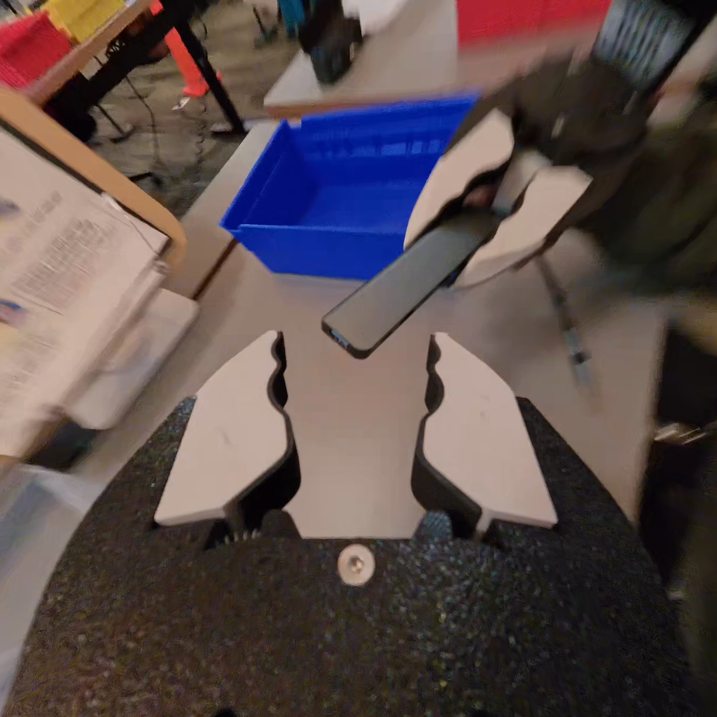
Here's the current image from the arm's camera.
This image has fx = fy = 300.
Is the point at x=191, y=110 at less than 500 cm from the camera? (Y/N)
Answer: Y
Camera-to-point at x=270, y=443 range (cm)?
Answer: 7.4
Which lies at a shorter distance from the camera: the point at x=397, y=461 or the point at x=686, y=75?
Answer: point at x=397, y=461
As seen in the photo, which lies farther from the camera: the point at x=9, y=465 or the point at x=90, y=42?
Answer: point at x=90, y=42
